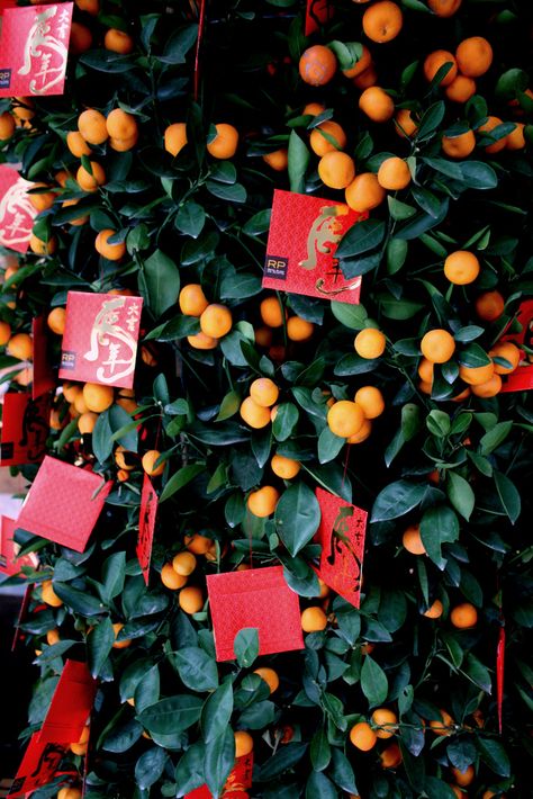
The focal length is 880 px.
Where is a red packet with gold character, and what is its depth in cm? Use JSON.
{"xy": [308, 248], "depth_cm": 74.2}
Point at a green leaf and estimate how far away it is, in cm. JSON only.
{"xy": [297, 517], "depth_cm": 76.1}
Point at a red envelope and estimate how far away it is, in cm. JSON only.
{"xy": [341, 545], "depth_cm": 74.6}
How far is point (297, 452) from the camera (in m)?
0.75
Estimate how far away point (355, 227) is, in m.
0.73
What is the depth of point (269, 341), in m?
0.81
